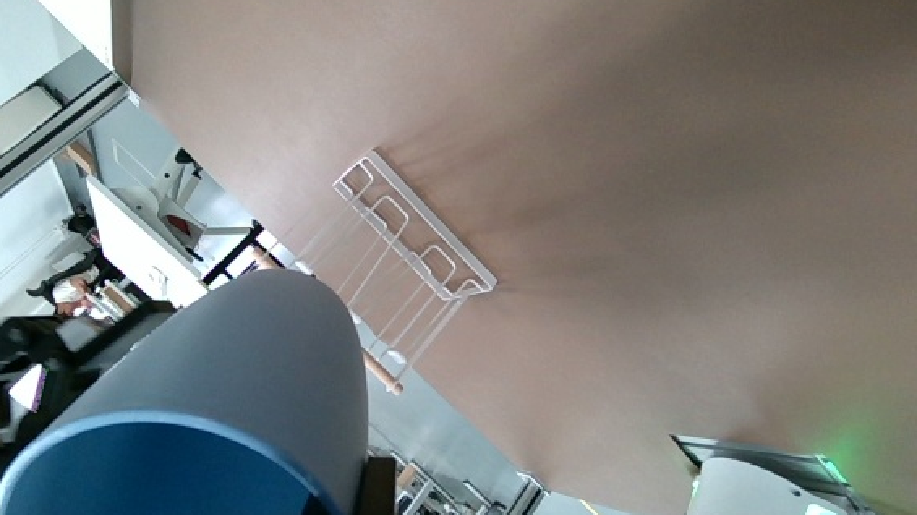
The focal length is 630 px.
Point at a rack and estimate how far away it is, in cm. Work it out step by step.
Position in the image: (409, 266)
Endpoints: (341, 212), (446, 324)
Apparent span = sqrt((446 - 341)^2 + (324 - 212)^2) = 154 px
Real span: about 23.1 cm
Depth = focal length * real span / apparent span = 630 * 23.1 / 154 = 94.5 cm
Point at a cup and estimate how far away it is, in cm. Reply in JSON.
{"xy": [206, 426], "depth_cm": 11.7}
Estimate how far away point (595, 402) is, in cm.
85.9
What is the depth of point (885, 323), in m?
0.45
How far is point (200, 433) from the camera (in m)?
0.20
